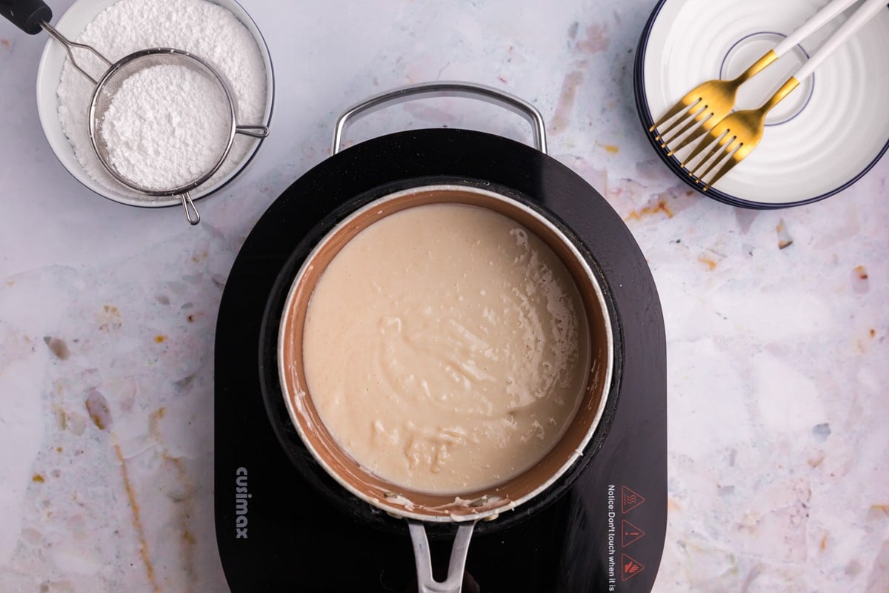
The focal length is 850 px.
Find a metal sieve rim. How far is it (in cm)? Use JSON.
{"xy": [95, 121], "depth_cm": 52.6}
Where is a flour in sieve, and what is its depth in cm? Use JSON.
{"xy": [166, 126], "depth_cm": 53.0}
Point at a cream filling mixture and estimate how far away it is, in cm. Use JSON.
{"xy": [447, 348], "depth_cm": 48.1}
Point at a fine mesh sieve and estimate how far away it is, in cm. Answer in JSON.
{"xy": [142, 65], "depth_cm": 53.2}
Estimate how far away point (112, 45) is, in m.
0.538
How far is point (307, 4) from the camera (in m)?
0.566
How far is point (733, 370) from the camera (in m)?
0.569
